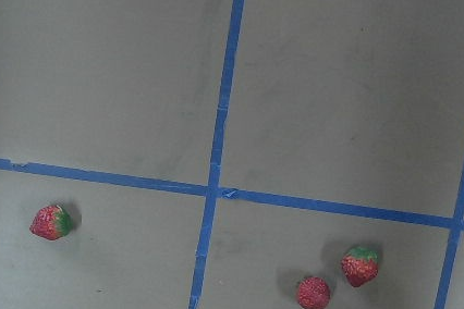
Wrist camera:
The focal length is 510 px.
- After a top-bottom mirror of this image, would the strawberry at (359, 262) sit in the left or right half?
= right
- If the strawberry at (359, 262) were pushed a little toward the right edge of the frame, would it get farther from the centre?
= yes
